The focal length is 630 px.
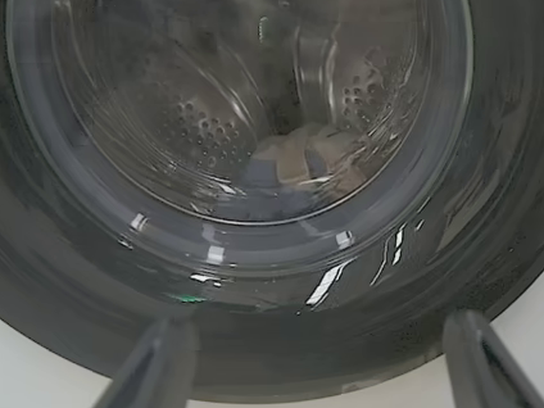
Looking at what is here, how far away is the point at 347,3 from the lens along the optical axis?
15.71 inches

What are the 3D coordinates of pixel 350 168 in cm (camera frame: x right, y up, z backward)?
(5.7, 2.5, -44.5)

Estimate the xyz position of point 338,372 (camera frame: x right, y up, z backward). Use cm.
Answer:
(4.8, -12.2, -44.5)

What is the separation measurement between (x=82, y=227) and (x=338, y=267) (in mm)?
175

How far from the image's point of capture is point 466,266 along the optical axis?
412mm

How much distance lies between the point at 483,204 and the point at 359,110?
106 millimetres

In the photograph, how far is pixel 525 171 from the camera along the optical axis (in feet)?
1.26

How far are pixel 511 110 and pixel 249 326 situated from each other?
0.23 metres

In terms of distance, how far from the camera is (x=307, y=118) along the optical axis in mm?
440

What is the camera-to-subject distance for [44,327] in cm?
43.5

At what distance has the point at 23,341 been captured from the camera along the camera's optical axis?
0.48 m

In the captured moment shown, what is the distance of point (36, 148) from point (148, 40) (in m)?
0.10

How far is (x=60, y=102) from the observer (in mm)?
424

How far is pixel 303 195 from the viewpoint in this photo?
454mm

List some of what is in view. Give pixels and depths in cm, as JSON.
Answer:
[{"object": "clothes", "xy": [295, 159], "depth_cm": 45.1}]
